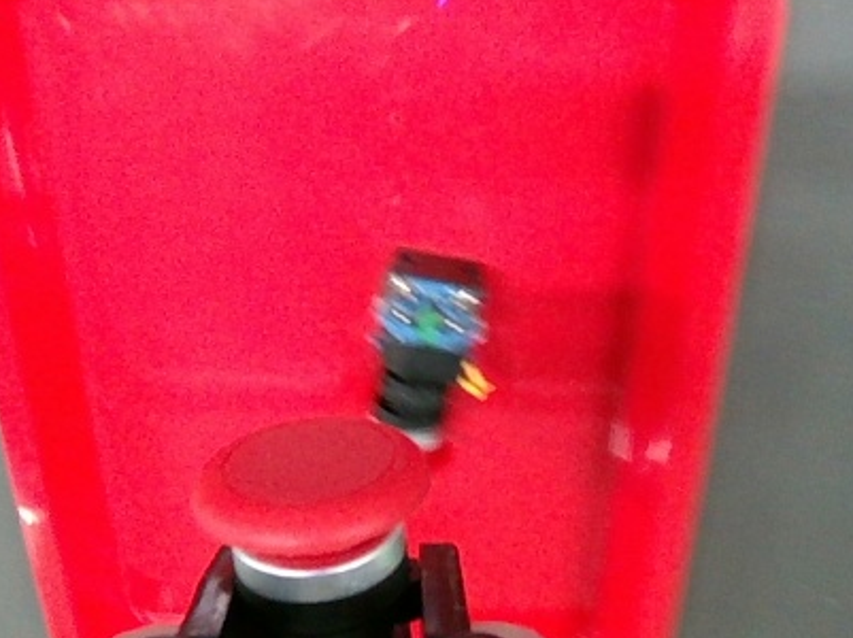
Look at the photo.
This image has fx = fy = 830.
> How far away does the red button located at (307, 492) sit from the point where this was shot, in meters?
0.14
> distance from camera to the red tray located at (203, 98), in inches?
11
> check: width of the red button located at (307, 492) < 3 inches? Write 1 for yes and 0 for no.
1
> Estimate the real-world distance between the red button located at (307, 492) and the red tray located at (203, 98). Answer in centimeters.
19
